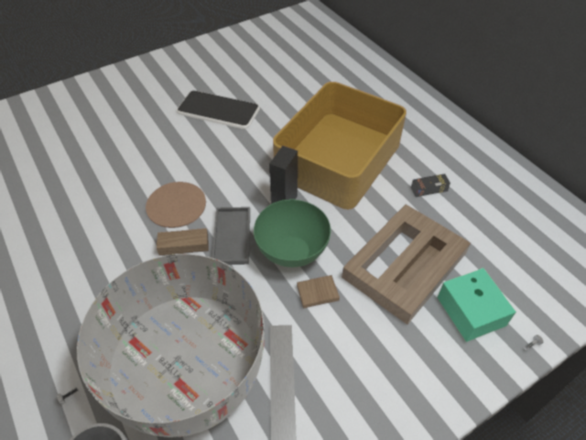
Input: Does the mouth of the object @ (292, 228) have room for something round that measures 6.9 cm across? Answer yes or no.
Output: yes
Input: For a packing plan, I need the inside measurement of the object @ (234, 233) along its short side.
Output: 5.2 cm
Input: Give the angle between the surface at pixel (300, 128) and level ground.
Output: 90 degrees
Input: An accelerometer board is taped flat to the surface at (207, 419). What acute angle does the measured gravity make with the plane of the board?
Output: 4 degrees
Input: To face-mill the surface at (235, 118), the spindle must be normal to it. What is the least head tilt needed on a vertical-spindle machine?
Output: 1 degree
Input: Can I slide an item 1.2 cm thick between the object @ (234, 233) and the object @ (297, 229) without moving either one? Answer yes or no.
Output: yes
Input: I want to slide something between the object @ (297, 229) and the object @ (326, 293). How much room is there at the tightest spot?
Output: 2.2 cm
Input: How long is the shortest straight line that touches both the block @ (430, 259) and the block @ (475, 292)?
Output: 0.7 cm
